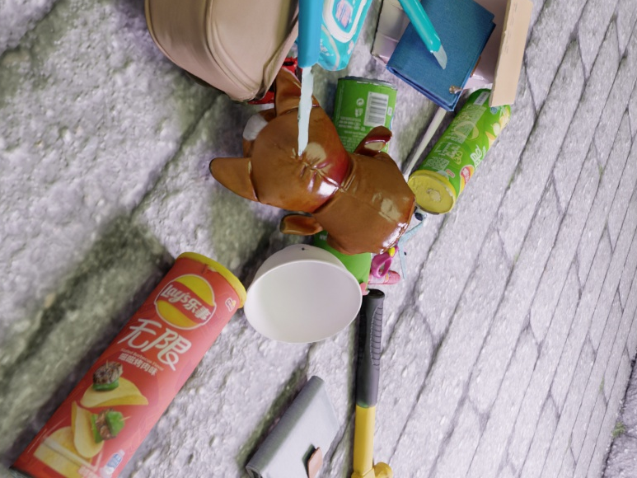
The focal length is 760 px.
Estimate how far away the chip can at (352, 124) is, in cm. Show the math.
Edges: (374, 80), (347, 268)
Physical size across the view ≈ 21.2 cm
Size in the image = √((374 − 347)² + (268 − 80)²) = 190 px
Distance = focal length × physical size / size in the image = 760 × 21.2 / 190 = 84.8 cm
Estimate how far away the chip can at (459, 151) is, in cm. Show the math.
Edges: (501, 105), (422, 211)
Physical size across the view ≈ 18.7 cm
Size in the image = √((501 − 422)² + (211 − 105)²) = 132 px
Distance = focal length × physical size / size in the image = 760 × 18.7 / 132 = 107.7 cm
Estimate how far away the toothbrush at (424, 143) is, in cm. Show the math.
Edges: (443, 108), (403, 175)
Physical size across the view ≈ 10.6 cm
Size in the image = √((443 − 403)² + (175 − 108)²) = 78 px
Distance = focal length × physical size / size in the image = 760 × 10.6 / 78 = 103.3 cm
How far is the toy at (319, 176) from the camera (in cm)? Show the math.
Edges: (251, 117), (404, 232)
Physical size across the view ≈ 18.4 cm
Size in the image = √((404 − 251)² + (232 − 117)²) = 191 px
Distance = focal length × physical size / size in the image = 760 × 18.4 / 191 = 73.2 cm
